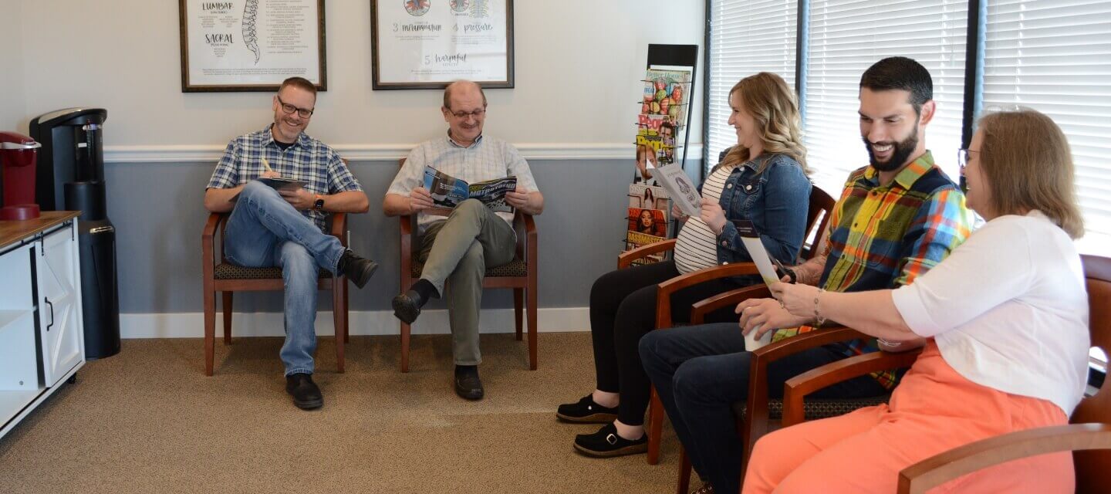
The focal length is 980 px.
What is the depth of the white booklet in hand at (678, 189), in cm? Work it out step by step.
Edges: (660, 166), (699, 216)
Real span ≈ 18.7 cm
Span in pixels = √((699 − 660)² + (216 − 166)²) = 63 px
Depth = focal length × real span / span in pixels = 980 × 18.7 / 63 = 290.9 cm
